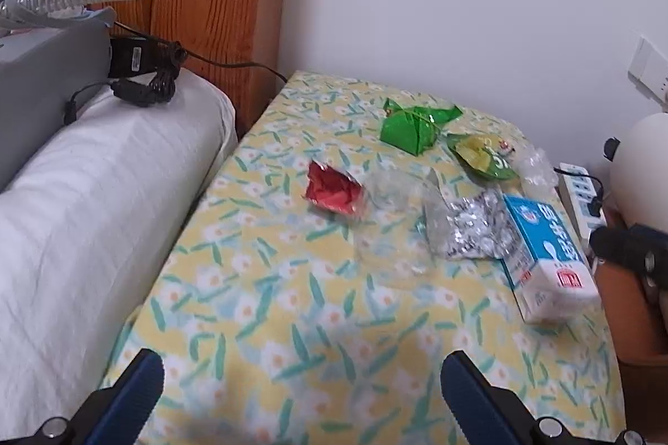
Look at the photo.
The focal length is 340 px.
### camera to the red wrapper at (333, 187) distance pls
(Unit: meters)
0.256 m

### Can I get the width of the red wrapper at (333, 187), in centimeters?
3.1 cm

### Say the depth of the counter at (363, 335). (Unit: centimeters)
20.5 cm

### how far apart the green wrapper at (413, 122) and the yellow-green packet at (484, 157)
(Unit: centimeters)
8.5 cm

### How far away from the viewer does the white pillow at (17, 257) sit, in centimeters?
15.1 cm

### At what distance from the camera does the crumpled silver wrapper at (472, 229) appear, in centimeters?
27.0 cm

